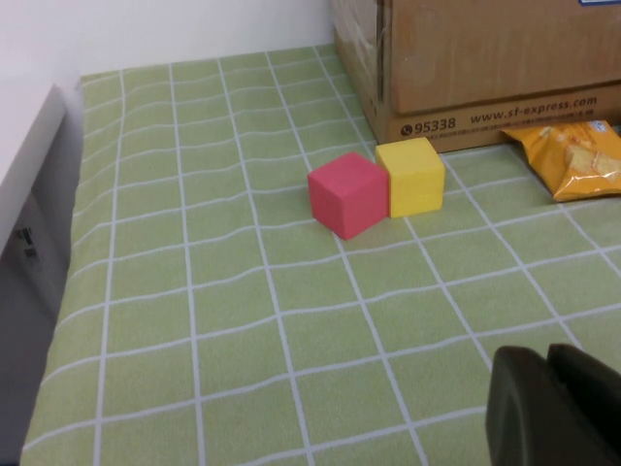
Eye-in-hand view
Input: To remove the orange cracker packet at (574, 157) from the shot by discarding one half, left or right, which half goes?
Output: right
Input: The yellow block at (412, 162) would vanish from the frame earliest under a pan in which direction, left or right?
Output: left
Input: After rotating the image 180 degrees, does the pink block at (347, 188) appear to the left of the orange cracker packet at (574, 157)?
Output: no
